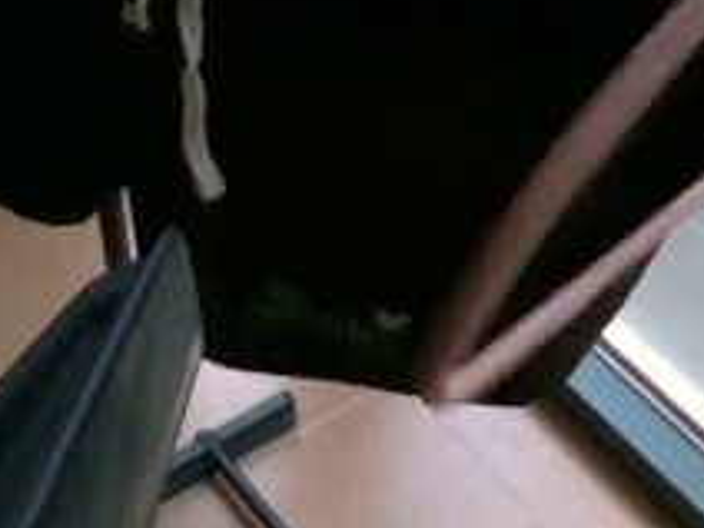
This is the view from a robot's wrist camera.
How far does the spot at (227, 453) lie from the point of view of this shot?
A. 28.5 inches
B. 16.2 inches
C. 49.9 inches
C
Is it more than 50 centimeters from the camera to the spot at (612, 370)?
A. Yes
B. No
A
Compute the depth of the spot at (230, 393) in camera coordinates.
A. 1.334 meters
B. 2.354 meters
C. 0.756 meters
A
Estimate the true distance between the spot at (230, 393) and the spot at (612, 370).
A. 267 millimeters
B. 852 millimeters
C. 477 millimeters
C
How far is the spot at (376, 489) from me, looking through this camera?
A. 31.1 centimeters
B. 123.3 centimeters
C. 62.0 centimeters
B
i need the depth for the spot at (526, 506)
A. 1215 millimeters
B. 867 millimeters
A
